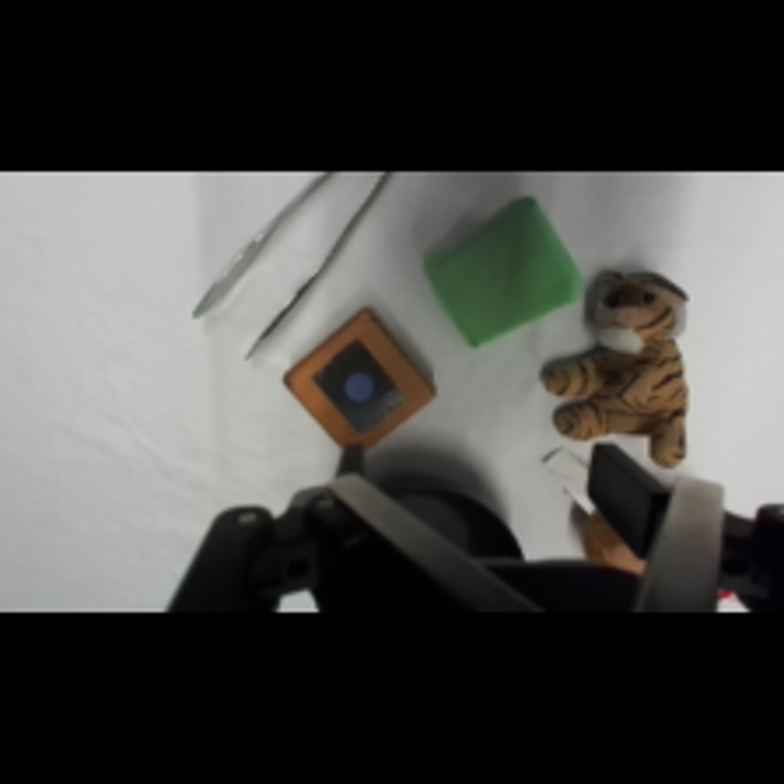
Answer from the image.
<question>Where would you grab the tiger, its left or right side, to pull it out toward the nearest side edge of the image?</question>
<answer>Right</answer>
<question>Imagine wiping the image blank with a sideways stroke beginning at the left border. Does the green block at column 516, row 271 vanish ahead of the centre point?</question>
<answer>No</answer>
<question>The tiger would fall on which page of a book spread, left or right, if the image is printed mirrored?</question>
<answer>Left</answer>
